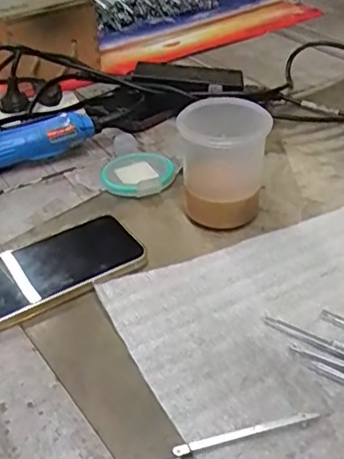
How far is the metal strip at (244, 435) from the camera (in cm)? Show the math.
Edge pixels: (173, 453), (316, 413)
Actual span: about 8.9 cm
Span in pixels = sqrt((316 - 173)^2 + (453 - 413)^2) = 148 px
Focal length: about 590 px
Depth = focal length * actual span / span in pixels = 590 * 8.9 / 148 = 35.5 cm
